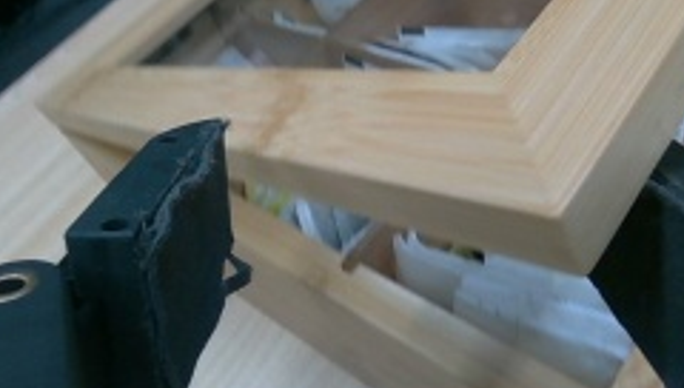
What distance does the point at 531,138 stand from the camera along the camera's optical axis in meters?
0.081

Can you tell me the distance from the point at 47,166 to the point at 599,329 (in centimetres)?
32.5

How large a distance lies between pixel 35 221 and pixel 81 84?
0.402 feet

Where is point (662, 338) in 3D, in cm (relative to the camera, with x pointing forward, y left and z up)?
(7.9, -4.2, -1.9)

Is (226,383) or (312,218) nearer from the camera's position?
(312,218)

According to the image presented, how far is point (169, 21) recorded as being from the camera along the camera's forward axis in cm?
26.6

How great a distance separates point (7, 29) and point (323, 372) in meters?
2.225

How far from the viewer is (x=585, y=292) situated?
5.58 inches

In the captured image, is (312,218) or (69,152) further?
(69,152)

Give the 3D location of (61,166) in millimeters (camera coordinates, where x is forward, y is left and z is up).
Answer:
(358, 160, 16)

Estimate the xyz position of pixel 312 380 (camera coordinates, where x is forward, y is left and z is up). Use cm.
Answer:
(22.7, 1.1, -6.8)

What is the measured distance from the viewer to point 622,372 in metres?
0.124

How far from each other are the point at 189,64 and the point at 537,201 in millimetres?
219

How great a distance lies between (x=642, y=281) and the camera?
0.083 metres

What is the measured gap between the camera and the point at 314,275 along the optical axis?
0.164 m

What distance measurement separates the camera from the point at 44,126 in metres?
0.389

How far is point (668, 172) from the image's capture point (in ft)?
0.262

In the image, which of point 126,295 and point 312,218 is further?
point 312,218

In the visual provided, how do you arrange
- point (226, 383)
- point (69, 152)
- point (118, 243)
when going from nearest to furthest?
point (118, 243), point (226, 383), point (69, 152)

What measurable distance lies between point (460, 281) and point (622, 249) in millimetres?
68

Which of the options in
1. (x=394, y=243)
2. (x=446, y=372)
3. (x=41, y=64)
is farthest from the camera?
(x=41, y=64)

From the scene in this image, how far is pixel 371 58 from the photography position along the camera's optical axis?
0.220 metres

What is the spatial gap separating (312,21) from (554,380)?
22.2 centimetres
